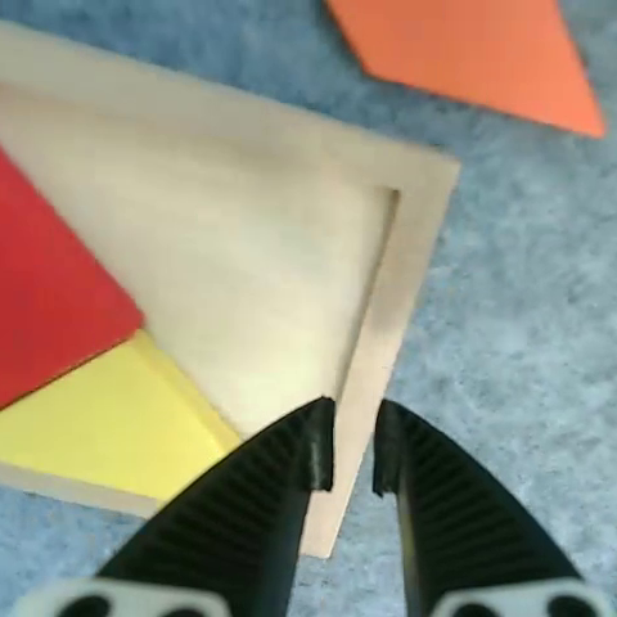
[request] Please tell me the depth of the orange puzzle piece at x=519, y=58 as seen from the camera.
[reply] Approx. 10.9 centimetres
